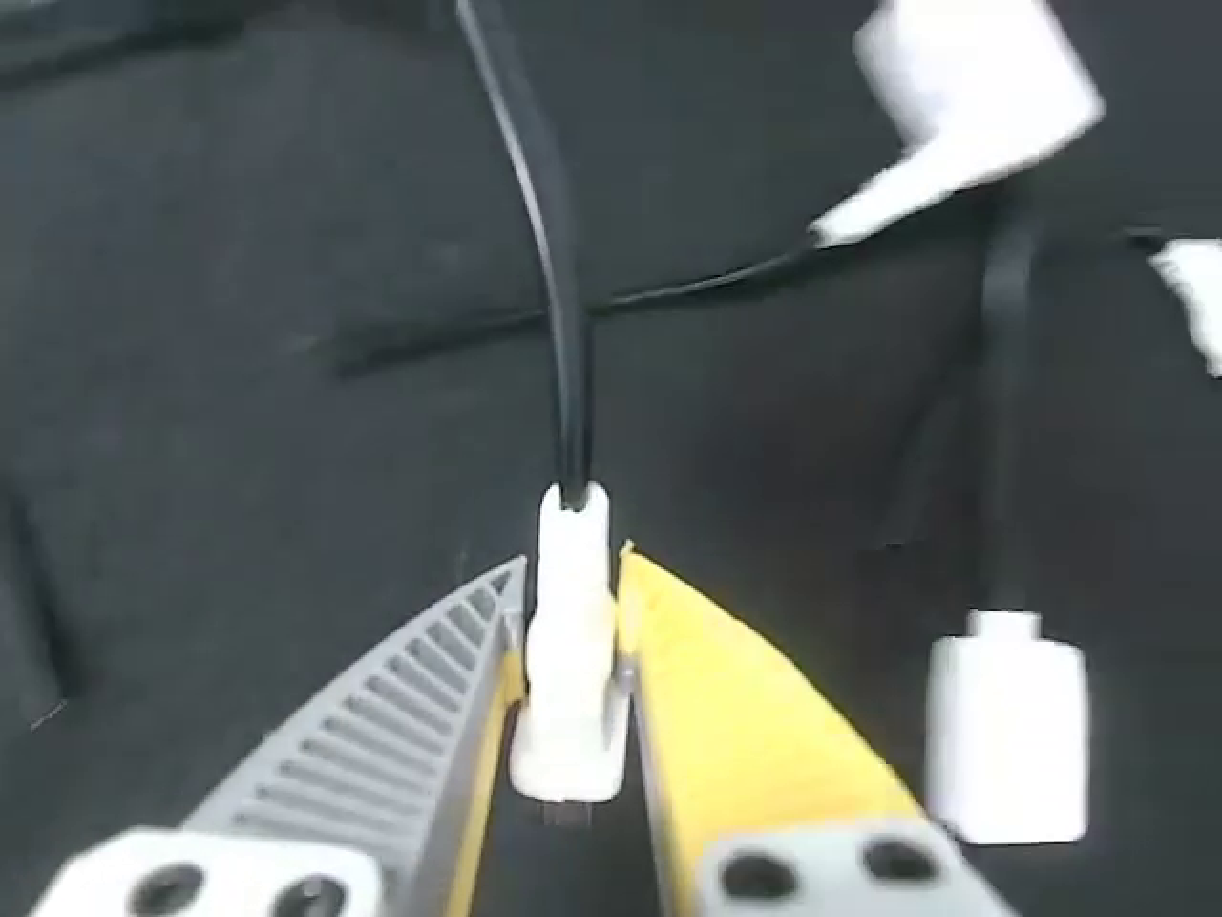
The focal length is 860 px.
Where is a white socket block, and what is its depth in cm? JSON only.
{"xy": [1007, 734], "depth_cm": 21.3}
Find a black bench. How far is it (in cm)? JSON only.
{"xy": [228, 383], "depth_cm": 20.5}
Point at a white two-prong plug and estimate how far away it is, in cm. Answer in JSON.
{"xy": [568, 669], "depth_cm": 11.9}
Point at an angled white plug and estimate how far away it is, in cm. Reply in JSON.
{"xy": [976, 86], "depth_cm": 20.5}
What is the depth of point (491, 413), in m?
0.214
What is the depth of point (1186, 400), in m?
0.241
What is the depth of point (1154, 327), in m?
0.239
